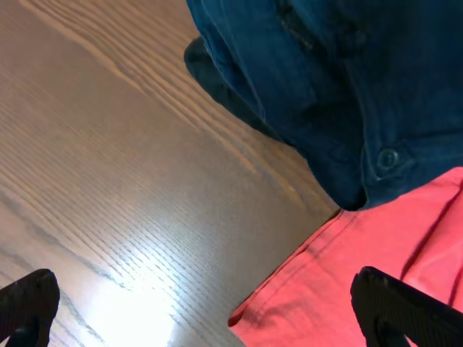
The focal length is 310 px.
1. If I poke the red cloth at (433, 237) on its right side, will it slide toward the centre of the photo?
yes
2. Measuring x from the photo's centre, increasing to the left, is the red cloth at (433, 237)'s horizontal error negative or positive?
negative
3. Which way does the dark navy denim garment at (371, 78) travel if it's shoved outward, away from the photo's middle, right or left?
right
